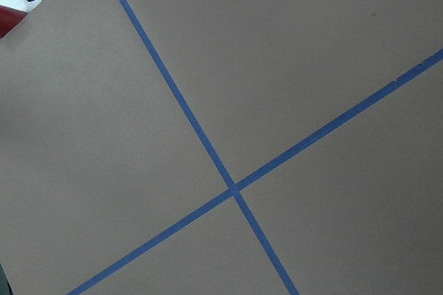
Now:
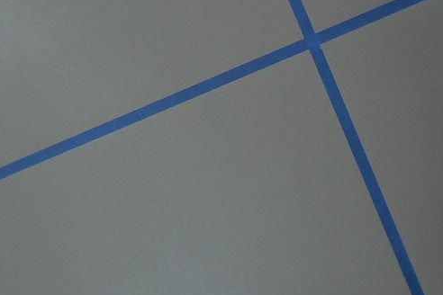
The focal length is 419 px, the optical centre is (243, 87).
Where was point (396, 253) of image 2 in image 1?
out of view
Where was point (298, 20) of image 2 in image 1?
[224, 176]
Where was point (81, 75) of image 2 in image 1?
[106, 228]
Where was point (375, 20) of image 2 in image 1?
[272, 169]
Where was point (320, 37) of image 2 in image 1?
[238, 186]
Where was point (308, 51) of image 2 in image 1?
[233, 196]
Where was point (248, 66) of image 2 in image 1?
[199, 210]
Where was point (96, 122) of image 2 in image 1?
[118, 258]
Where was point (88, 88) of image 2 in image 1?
[111, 236]
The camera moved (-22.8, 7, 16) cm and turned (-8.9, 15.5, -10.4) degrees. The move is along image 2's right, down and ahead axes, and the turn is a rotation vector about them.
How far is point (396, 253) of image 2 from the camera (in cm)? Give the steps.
In image 1: out of view, so can't triangulate
Depth ~ 36.4 cm
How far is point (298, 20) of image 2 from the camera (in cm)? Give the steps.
In image 1: (224, 176)
Lens distortion: small
Without the rotation = (224, 176) rotated by (8.9, -15.5, 10.4) degrees = (97, 97)
Disparity in x = 97 - 298 = -201 px
Pixels from centre = 97 - 243 = -146 px
Depth = (focal length * move right - pixels from centre * move ahead) / disparity = (419 * (-22.8) - (-146) * 16) / (-201) = (-9553.2 - (-2336)) / (-201) = -7217.2 / (-201) = 35.9 cm
